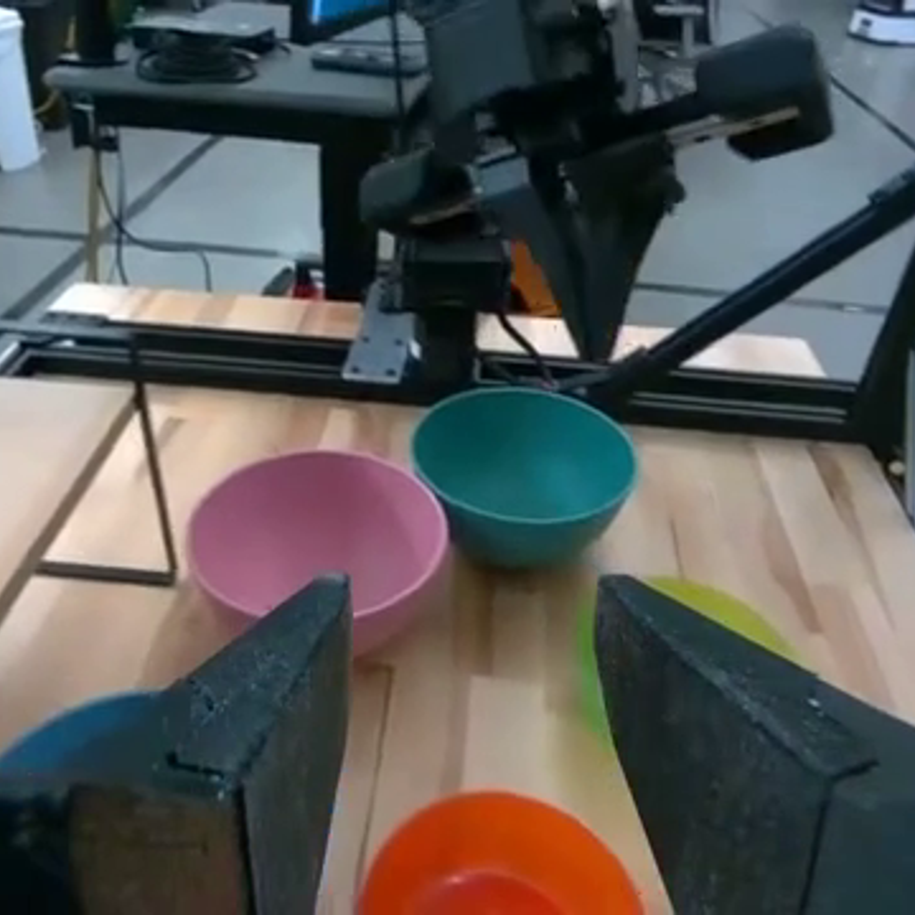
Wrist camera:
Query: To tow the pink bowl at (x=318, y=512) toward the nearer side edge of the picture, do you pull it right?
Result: no
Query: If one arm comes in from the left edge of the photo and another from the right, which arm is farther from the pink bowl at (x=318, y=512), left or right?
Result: right
